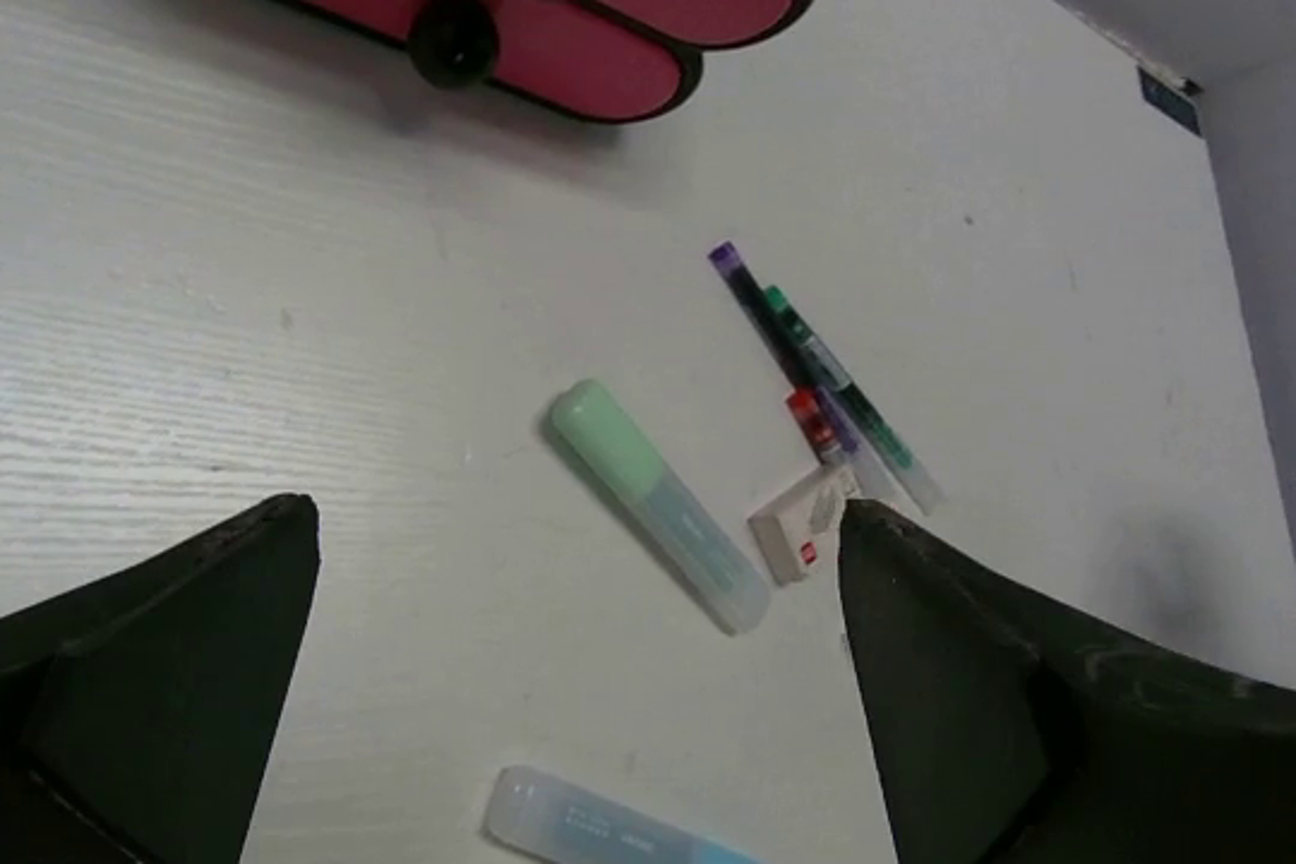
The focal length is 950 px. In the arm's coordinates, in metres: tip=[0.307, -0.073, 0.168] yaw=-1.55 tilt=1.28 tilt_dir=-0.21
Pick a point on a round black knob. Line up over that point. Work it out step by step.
Round black knob: pixel (457, 44)
Where the gripper would land: (260, 607)
Error right in the image ≈ 0.027 m
Error up in the image ≈ 0.177 m
Image right, in the arm's axes = (cos(yaw), sin(yaw)) = (cos(-1.55), sin(-1.55)) = (0.021, -1.000)
Image up, in the arm's axes = (-sin(yaw), cos(yaw)) = (1.000, 0.021)
Move = error right * image right + error up * image up = 0.027 * (0.021, -1.000) + 0.177 * (1.000, 0.021) = (0.178, -0.023) m
Target = tip + move = (0.307, -0.073) + (0.178, -0.023) = (0.485, -0.096) m
Length of the move = sqrt(0.178^2 + (-0.023)^2) = 0.179 m
Lined up to begin with (within 0.02 m)? 0.179 >= 0.02, so no
